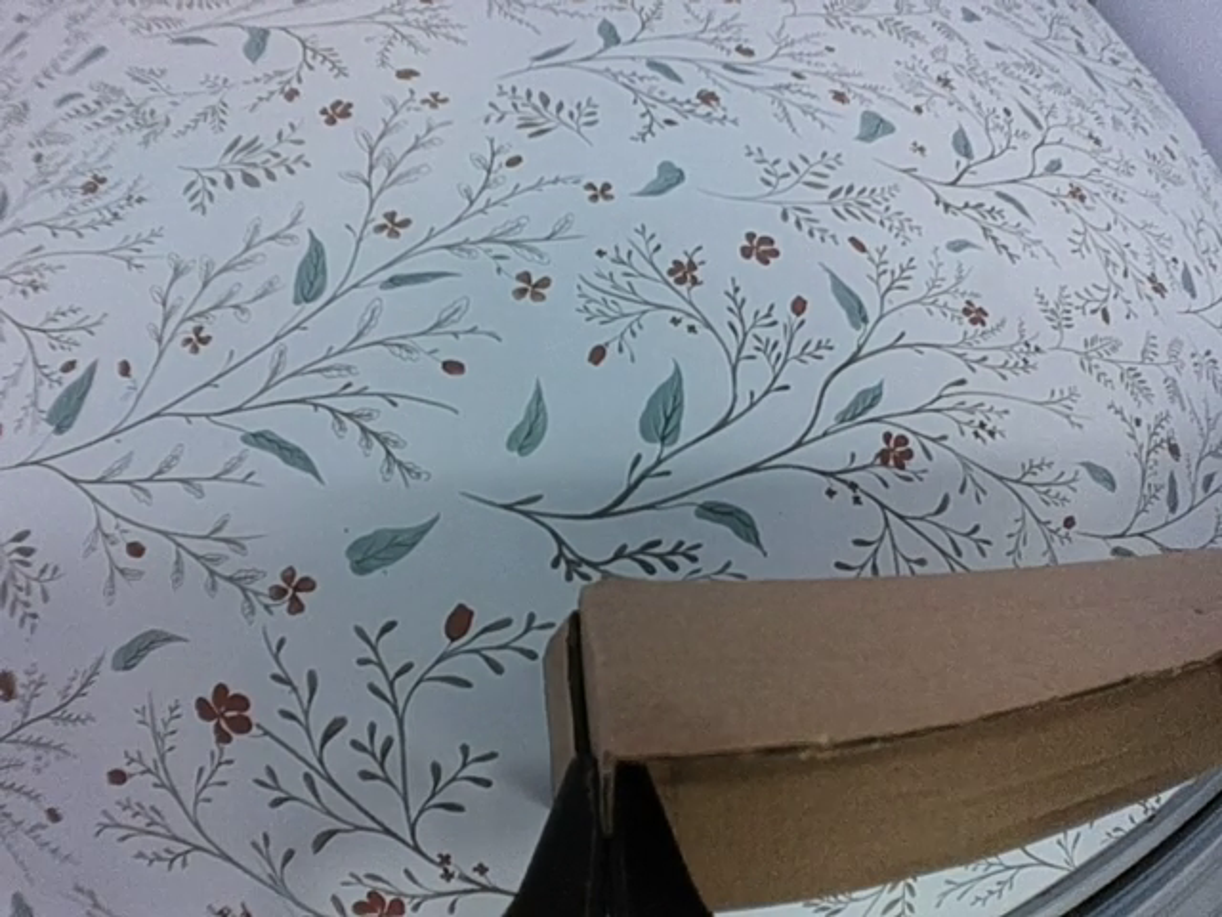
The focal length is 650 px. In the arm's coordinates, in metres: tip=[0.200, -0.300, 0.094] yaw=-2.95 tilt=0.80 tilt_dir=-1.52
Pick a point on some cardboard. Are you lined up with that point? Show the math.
Cardboard: at (837, 734)
Going straight down, the gripper lands at: (564, 737)
Offset right in the picture ≈ 0.024 m
Offset up in the picture ≈ 0.010 m
Picture right, in the arm's axes = (cos(yaw), sin(yaw)) = (cos(-2.95), sin(-2.95)) = (-0.982, -0.190)
Picture up, in the arm's axes = (-sin(yaw), cos(yaw)) = (0.190, -0.982)
Move = offset right · picture right + offset up · picture up = 0.024 · (-0.982, -0.190) + 0.010 · (0.190, -0.982) = (-0.022, -0.014) m
Target = tip + move = (0.200, -0.300) + (-0.022, -0.014) = (0.178, -0.314) m
Distance to move = √((-0.022)² + (-0.014)²) = 0.026 m
Lined up (within 0.02 m)? 0.026 ≥ 0.02, so no
